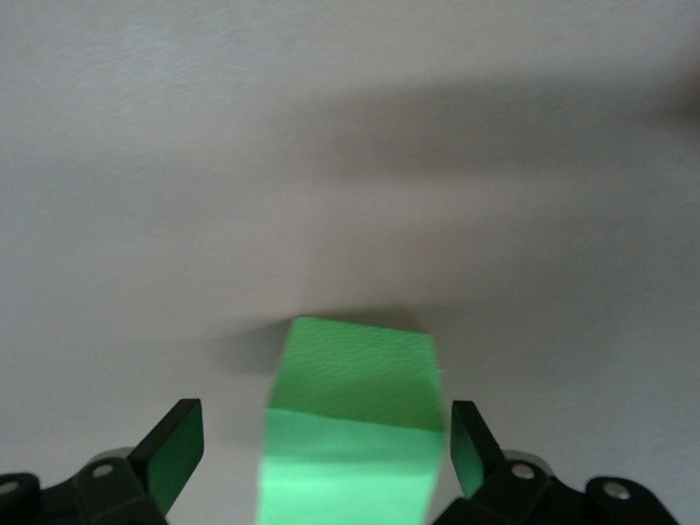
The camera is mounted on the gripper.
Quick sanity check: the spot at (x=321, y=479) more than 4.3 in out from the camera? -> yes
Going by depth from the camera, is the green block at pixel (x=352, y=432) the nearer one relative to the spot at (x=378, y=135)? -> yes
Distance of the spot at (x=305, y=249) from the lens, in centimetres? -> 17.3 cm
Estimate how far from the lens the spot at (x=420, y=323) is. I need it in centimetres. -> 18.5 cm
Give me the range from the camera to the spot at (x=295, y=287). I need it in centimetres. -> 18.0 cm
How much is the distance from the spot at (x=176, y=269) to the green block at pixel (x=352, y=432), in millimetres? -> 102 mm
